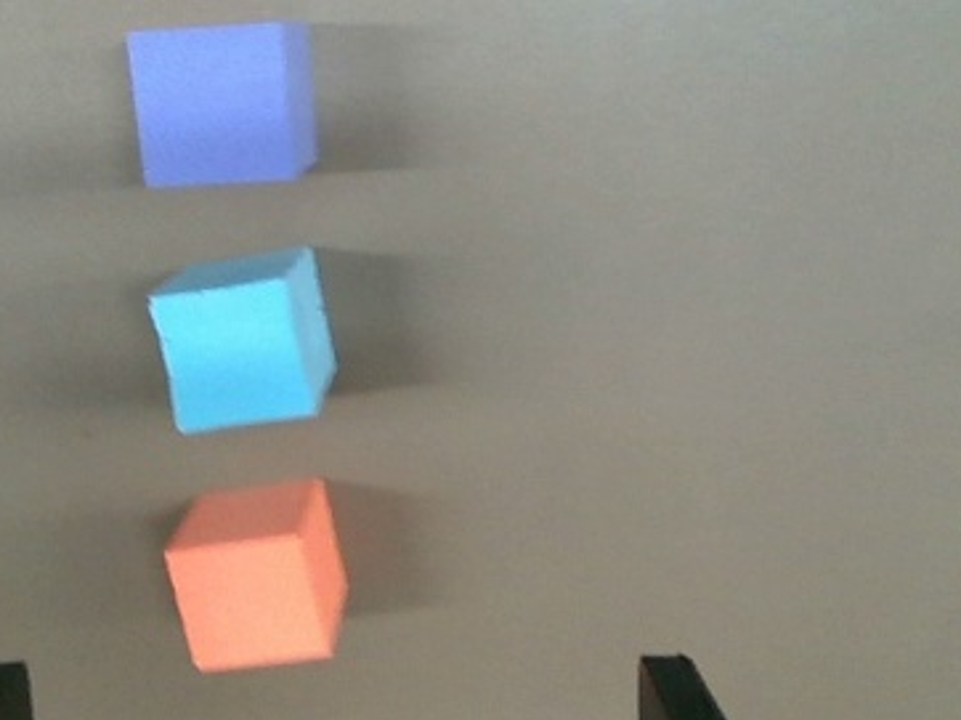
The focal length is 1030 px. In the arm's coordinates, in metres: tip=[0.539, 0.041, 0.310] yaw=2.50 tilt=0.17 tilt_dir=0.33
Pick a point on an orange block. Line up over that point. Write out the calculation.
Orange block: at (253, 551)
Where the gripper would land: (440, 257)
Offset right in the image ≈ -0.078 m
Offset up in the image ≈ -0.118 m
Image right, in the arm's axes = (cos(yaw), sin(yaw)) = (cos(2.50), sin(2.50)) = (-0.801, 0.598)
Image up, in the arm's axes = (-sin(yaw), cos(yaw)) = (-0.598, -0.801)
Move = offset right × image right + offset up × image up = -0.078 × (-0.801, 0.598) + (-0.118) × (-0.598, -0.801) = (0.133, 0.048) m
New position = tip + move = (0.539, 0.041) + (0.133, 0.048) = (0.672, 0.089) m
Length of the move = √(0.133² + 0.048²) = 0.141 m
Lined up to begin with (within 0.02 m)? 0.141 ≥ 0.02, so no
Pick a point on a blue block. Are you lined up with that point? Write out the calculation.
Blue block: at (242, 322)
Where the gripper would land: (440, 257)
Offset right in the image ≈ -0.076 m
Offset up in the image ≈ -0.013 m
Image right, in the arm's axes = (cos(yaw), sin(yaw)) = (cos(2.50), sin(2.50)) = (-0.801, 0.598)
Image up, in the arm's axes = (-sin(yaw), cos(yaw)) = (-0.598, -0.801)
Move = offset right × image right + offset up × image up = -0.076 × (-0.801, 0.598) + (-0.013) × (-0.598, -0.801) = (0.069, -0.035) m
New position = tip + move = (0.539, 0.041) + (0.069, -0.035) = (0.608, 0.006) m
Length of the move = √(0.069² + (-0.035)²) = 0.077 m
Lined up (within 0.02 m)? 0.077 ≥ 0.02, so no
